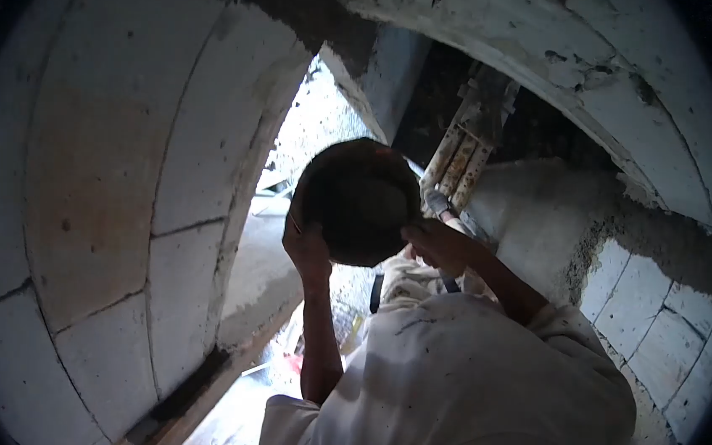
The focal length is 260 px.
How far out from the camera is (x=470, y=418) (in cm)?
15.3

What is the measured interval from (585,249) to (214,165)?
1.094m

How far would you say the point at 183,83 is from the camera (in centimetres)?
23.2

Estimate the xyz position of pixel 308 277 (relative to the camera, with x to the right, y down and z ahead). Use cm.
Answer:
(-7.2, 8.3, 37.9)

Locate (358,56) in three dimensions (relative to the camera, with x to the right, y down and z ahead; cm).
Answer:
(1.1, -49.8, 66.0)

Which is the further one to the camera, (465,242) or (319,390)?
(465,242)

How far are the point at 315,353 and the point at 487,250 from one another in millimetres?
314

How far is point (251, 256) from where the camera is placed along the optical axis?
135.7 centimetres

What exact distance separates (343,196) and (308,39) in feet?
1.130

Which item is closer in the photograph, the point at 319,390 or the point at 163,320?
the point at 319,390

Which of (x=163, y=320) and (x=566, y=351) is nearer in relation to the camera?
(x=566, y=351)

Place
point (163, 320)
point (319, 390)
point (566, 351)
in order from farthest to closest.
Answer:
point (163, 320), point (319, 390), point (566, 351)

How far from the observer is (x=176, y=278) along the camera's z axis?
387 millimetres

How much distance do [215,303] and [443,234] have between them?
0.569 metres

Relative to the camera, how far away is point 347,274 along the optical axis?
3068 mm

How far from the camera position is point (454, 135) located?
4.256ft

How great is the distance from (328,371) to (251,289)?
0.854 metres

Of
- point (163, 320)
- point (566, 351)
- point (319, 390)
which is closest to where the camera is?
point (566, 351)

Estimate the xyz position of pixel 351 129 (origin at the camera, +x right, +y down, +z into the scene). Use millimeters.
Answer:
(-55, -1114, 2973)

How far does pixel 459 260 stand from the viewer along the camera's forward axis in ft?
1.327

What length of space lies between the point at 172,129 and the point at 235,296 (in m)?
0.890

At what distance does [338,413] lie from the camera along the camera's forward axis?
23.5 centimetres

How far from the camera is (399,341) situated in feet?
1.096
